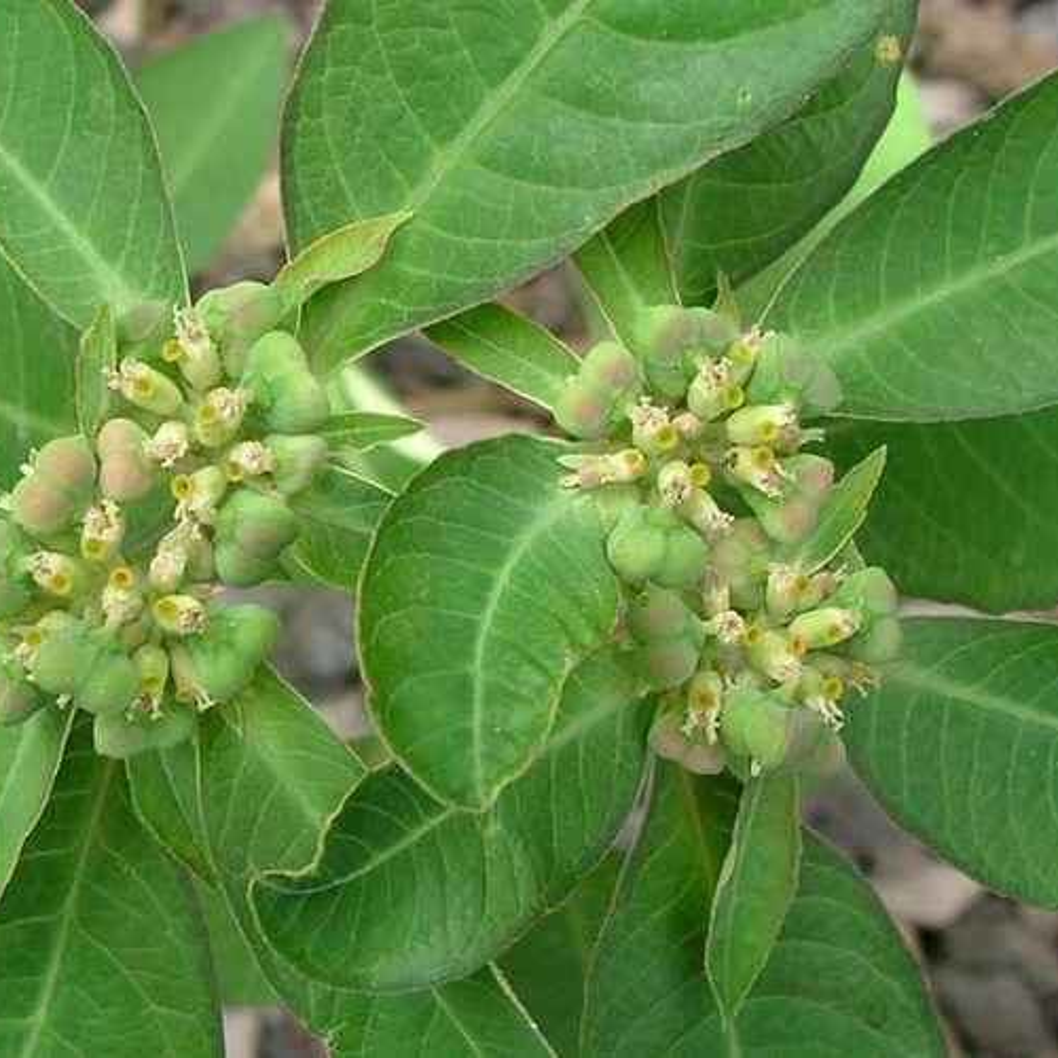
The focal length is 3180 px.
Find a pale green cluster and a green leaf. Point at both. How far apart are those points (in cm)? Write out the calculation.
Pale green cluster: pixel (153, 530), depth ≈ 17.0 cm
Green leaf: pixel (460, 858), depth ≈ 16.8 cm
Gap across the image ≈ 2.4 cm
Depth gap = 17.0 - 16.8 = 0.2 cm
Total distance = sqrt(gap across the image^2 + depth gap^2) = sqrt(2.4^2 + 0.2^2) = 2.4 cm
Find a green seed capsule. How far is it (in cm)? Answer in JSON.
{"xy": [140, 731], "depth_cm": 16.7}
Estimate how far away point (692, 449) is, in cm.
16.8
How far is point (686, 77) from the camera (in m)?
0.17
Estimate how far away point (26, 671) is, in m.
0.16
